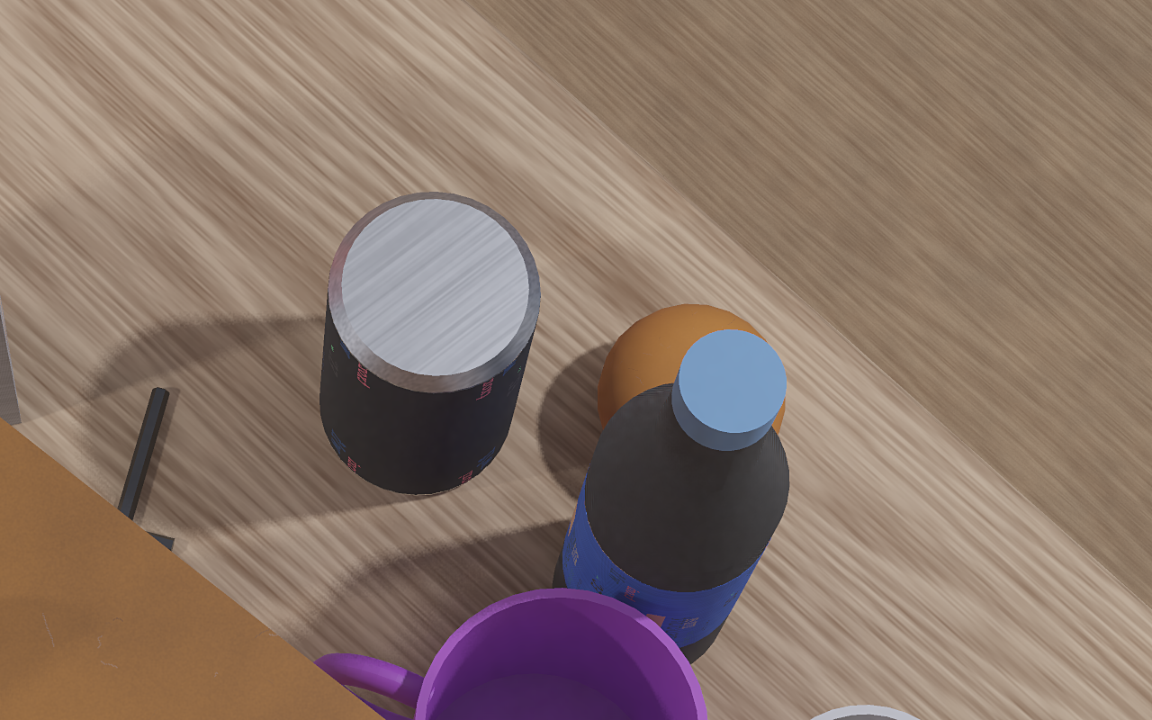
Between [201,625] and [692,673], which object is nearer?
[201,625]

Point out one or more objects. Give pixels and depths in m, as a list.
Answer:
- bottle (685, 491): 1.009 m
- can (426, 341): 1.072 m

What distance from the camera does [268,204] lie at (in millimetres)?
1211

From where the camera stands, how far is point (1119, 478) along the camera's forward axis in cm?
188.1

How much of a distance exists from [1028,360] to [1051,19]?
20.4 cm

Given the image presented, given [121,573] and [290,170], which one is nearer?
[121,573]

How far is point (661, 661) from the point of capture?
1.080 meters

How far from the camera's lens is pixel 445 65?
1234 millimetres

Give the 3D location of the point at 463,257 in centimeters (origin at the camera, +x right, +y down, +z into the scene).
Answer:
(-3.5, -3.2, 108.1)

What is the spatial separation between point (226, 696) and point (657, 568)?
24.1 centimetres

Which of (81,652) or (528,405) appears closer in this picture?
(81,652)

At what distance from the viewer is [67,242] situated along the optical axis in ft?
3.936

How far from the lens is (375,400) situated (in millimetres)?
1093

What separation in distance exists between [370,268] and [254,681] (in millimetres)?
270

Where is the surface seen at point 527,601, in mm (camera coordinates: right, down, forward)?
(-15, 74, 1066)

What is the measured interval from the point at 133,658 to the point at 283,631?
1.105 feet

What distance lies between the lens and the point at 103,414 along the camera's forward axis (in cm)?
118.2

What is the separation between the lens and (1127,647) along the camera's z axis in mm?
1189
